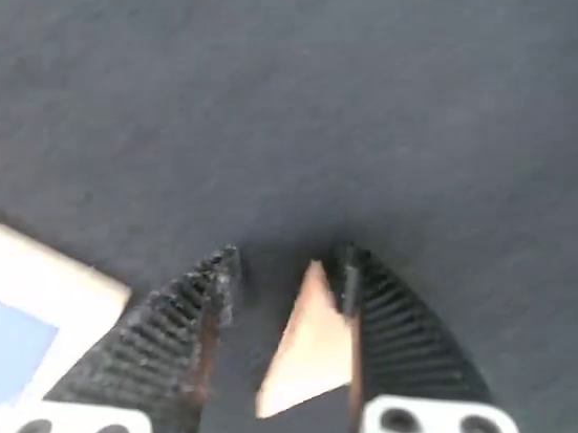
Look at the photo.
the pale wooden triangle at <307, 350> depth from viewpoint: 12.3 cm
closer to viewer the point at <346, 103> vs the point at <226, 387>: the point at <346, 103>
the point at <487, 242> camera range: 12.7 cm
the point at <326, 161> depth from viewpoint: 11.4 cm
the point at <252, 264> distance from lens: 12.4 cm
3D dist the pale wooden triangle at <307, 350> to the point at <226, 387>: 3.3 cm
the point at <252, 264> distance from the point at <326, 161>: 3.3 cm
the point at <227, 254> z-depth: 12.0 cm
